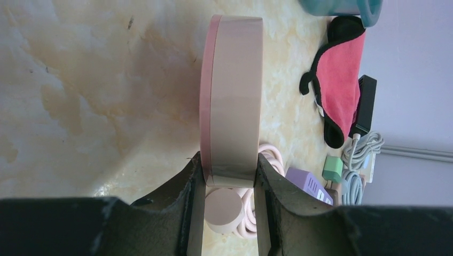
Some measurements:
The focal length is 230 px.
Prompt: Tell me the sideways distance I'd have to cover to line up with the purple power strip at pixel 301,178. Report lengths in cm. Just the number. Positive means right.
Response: 9.8

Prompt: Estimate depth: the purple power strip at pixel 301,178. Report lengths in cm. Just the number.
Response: 32.0

